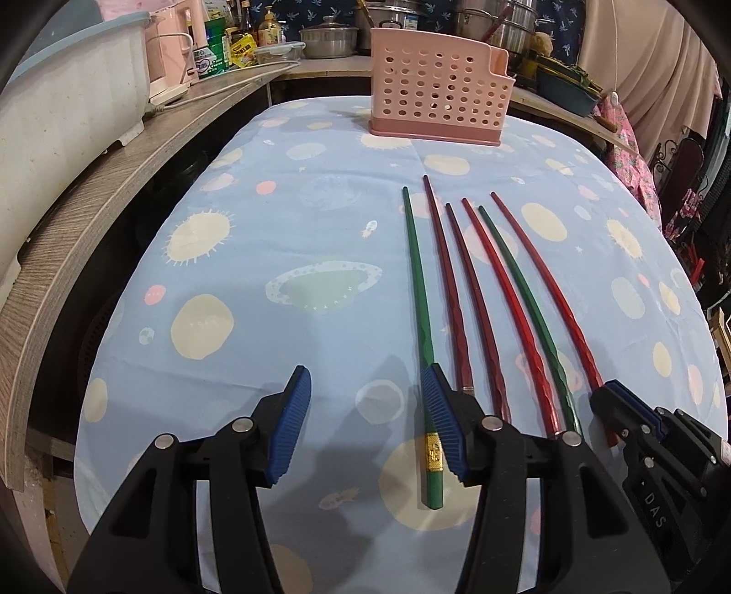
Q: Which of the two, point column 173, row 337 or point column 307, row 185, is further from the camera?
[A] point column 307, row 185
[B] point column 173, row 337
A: [A]
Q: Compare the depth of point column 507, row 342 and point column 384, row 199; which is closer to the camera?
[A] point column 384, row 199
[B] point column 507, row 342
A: [B]
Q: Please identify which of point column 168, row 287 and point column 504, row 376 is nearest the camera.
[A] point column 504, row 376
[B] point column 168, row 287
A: [A]
